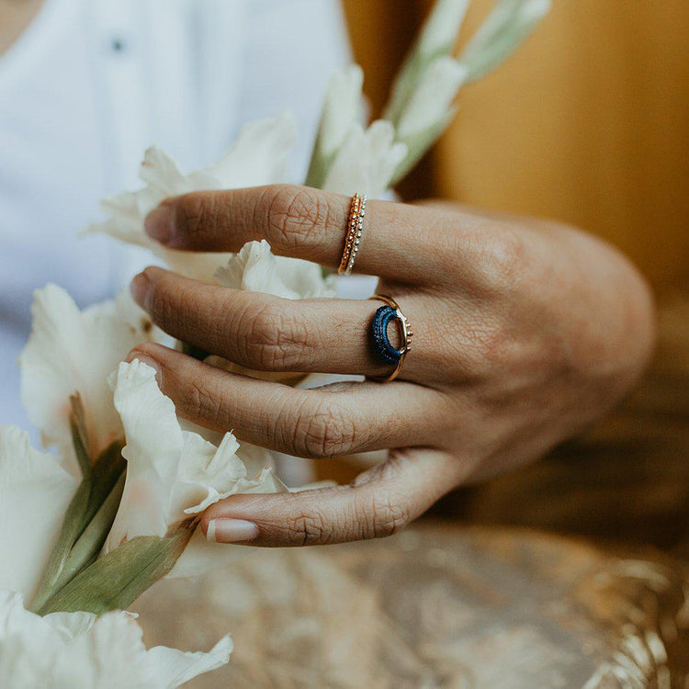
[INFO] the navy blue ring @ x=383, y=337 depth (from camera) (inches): 9
